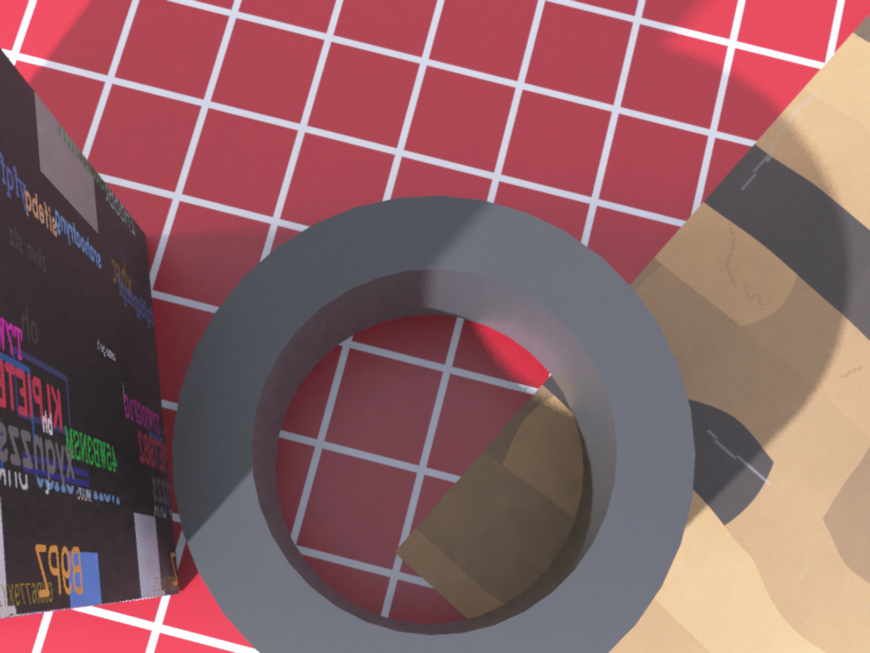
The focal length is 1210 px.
Q: What is the depth value of the spot at pixel 62,470? In millimetres, please.
A: From the look of it, the spot at pixel 62,470 is 202 mm from the camera.
Q: For the spot at pixel 432,182 and the spot at pixel 139,569, whose distance to the camera is larger?
A: Ranking the spot at pixel 432,182 and the spot at pixel 139,569 by depth, the farther comes out as the spot at pixel 432,182.
Q: How far does the spot at pixel 206,564 lie from the point of view of this shot? In millimetres, please.
A: The depth of the spot at pixel 206,564 is 246 mm.
Q: How far off is the spot at pixel 432,182 from the spot at pixel 206,564? In millimetres, please.
A: Straight-line distance, the spot at pixel 206,564 to the spot at pixel 432,182: 118 mm.
Q: The spot at pixel 252,446 — depth? In millimetres, please.
A: The scene depth at the spot at pixel 252,446 is 253 mm.
Q: How far back from the lens is the spot at pixel 614,604? In millimetres, please.
A: From the viewpoint of this photo, the spot at pixel 614,604 is 247 mm away.
